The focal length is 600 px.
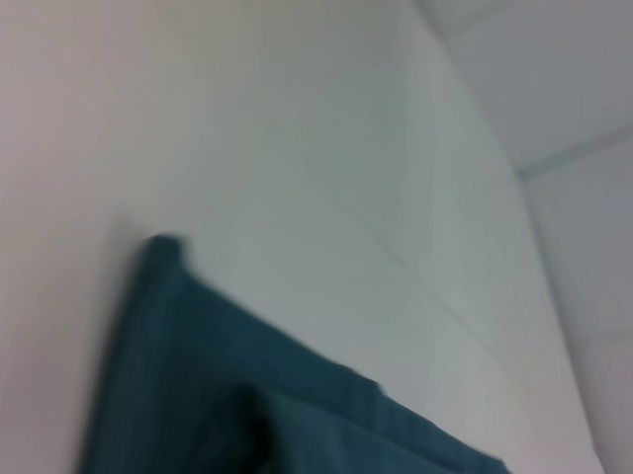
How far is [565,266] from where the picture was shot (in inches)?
42.44

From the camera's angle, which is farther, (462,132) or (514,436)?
(462,132)

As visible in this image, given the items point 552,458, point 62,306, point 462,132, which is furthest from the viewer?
point 462,132

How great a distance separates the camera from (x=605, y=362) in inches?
37.63

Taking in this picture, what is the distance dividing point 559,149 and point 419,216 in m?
0.685

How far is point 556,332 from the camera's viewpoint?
3.059ft

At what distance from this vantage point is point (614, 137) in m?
1.111

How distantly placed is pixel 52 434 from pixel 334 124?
0.339m

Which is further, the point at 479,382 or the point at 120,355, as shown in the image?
the point at 479,382

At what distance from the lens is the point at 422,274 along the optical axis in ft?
1.726

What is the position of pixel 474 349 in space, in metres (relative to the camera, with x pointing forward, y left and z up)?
(0.571, -0.155, -0.102)

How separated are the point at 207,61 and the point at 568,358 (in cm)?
81.1

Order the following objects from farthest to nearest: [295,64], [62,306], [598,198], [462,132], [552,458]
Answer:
[598,198]
[462,132]
[552,458]
[295,64]
[62,306]

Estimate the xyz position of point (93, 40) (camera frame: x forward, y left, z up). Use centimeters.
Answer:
(26.4, 9.4, 8.7)

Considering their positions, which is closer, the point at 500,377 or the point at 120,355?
the point at 120,355

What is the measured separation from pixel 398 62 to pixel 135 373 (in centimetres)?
56.8

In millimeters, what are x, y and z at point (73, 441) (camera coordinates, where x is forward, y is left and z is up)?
(192, 75, -64)

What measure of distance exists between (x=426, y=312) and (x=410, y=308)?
0.108ft

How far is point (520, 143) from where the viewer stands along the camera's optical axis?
3.710ft

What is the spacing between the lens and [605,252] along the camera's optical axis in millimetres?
1046

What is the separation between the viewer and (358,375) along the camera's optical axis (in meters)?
0.347

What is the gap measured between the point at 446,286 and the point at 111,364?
407 mm

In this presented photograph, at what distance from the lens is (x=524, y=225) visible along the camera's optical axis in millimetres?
1034
